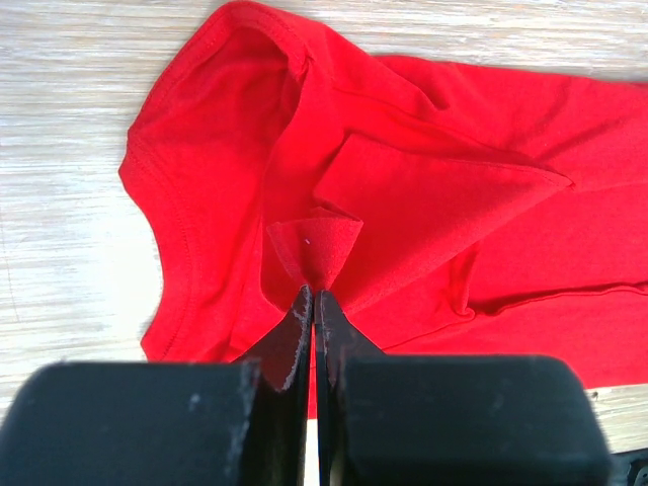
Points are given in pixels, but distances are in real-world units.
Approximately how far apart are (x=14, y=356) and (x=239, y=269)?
167 mm

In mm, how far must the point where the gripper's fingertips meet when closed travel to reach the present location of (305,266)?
12

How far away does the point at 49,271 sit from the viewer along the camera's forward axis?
0.838 feet

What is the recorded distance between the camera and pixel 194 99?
231mm

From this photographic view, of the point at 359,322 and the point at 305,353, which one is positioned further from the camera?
the point at 359,322

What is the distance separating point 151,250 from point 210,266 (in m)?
0.040

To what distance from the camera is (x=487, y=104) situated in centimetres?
26.6

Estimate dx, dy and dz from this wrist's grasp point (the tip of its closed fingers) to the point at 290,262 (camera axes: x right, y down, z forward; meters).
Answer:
(-0.010, -0.011, 0.007)

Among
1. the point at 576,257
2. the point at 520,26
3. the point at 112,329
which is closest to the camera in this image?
the point at 520,26

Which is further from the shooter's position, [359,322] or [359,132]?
[359,322]

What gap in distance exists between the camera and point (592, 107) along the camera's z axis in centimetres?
28.4

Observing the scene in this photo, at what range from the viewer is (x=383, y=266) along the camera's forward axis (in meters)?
0.263

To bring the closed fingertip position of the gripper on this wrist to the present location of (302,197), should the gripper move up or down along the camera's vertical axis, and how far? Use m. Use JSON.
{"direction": "up", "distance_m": 0.049}

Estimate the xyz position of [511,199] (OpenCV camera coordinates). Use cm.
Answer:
(12.9, -3.1, 27.2)

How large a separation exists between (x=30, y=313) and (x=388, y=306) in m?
0.249

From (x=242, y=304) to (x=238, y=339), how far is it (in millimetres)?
28

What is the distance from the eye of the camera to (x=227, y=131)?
242mm

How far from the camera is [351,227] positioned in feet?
0.536

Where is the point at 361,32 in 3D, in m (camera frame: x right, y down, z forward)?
(0.022, -0.129, 0.239)

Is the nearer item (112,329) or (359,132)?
(359,132)

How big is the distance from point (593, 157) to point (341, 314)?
281 millimetres

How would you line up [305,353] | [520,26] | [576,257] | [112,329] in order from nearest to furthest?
1. [305,353]
2. [520,26]
3. [112,329]
4. [576,257]

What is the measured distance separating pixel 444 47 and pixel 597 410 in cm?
39.6

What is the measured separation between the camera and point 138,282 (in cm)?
26.9

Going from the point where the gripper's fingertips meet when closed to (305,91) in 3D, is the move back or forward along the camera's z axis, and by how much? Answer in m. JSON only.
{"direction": "forward", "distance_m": 0.080}

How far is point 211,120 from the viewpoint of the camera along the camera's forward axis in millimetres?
238

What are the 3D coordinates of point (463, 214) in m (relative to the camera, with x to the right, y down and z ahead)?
(0.093, -0.021, 0.266)
